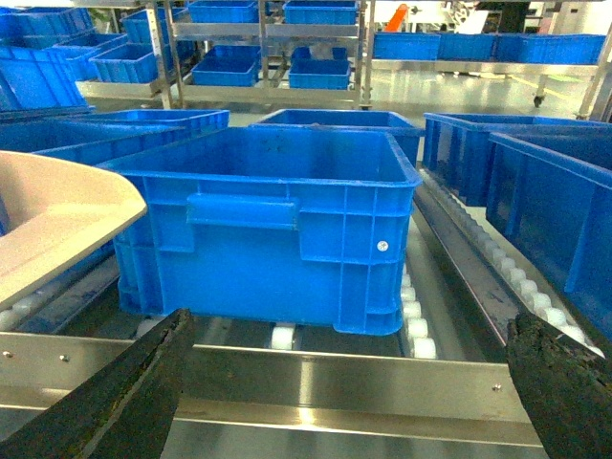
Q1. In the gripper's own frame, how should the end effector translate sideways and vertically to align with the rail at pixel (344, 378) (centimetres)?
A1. 1.9 cm right and 22.0 cm down

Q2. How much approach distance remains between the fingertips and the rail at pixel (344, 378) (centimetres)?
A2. 16.5 cm

